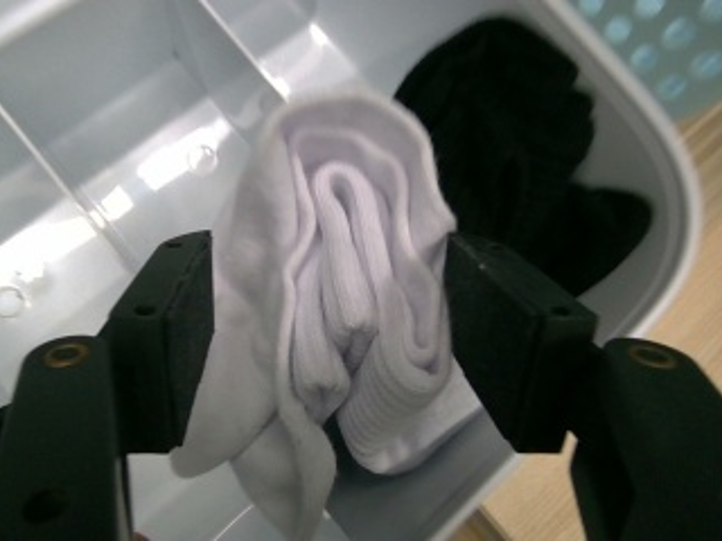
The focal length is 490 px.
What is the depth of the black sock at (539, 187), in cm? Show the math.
Real size ≈ 7.6 cm
Edges: (457, 35), (592, 285)
Size in the image = √((592 - 457)² + (285 - 35)²) = 284 px
Distance from the camera = focal length × real size / size in the image = 490 × 7.6 / 284 = 13.1 cm
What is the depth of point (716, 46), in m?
0.167
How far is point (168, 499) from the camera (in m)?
0.165
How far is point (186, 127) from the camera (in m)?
0.185
